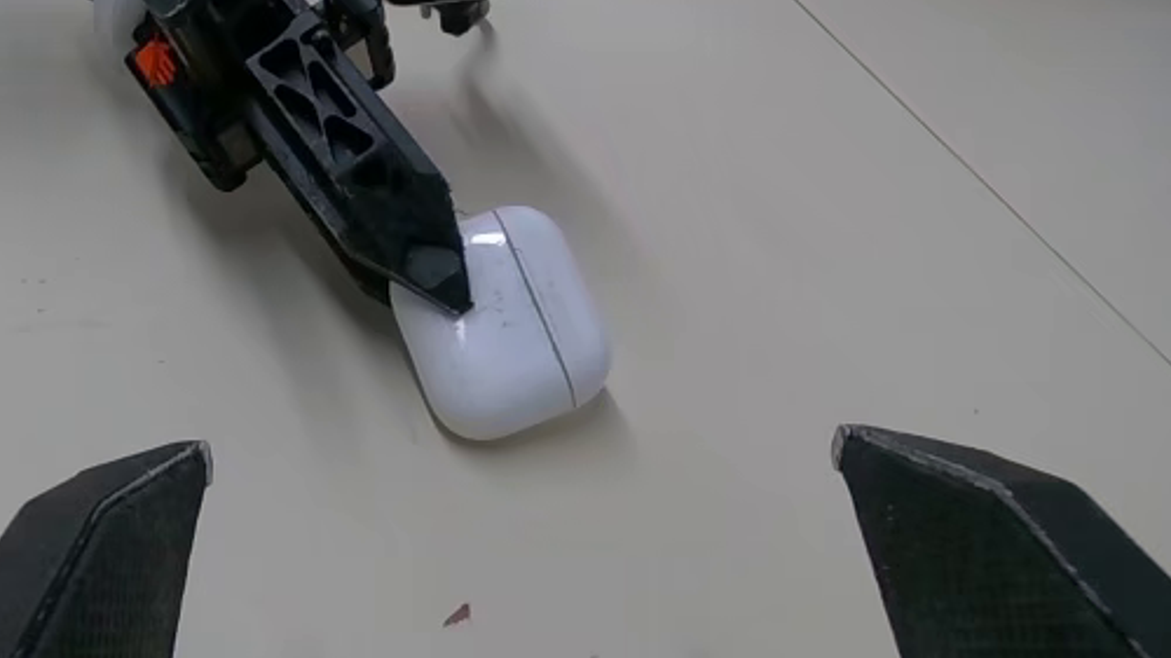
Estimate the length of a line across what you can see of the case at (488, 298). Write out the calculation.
True size ≈ 5.4 cm
Edge pixels: (459, 225), (539, 425)
Size in pixels = √((539 - 459)² + (425 - 225)²) = 215 px
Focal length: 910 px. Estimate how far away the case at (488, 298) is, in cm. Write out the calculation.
Depth = focal length · true size / size in pixels = 910 · 5.4 / 215 = 22.9 cm
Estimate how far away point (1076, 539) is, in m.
0.069
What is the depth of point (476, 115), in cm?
30.7
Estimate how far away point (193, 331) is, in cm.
23.4
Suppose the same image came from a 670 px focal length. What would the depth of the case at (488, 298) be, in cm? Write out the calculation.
Depth = focal length · true size / size in pixels = 670 · 5.4 / 215 = 16.8 cm
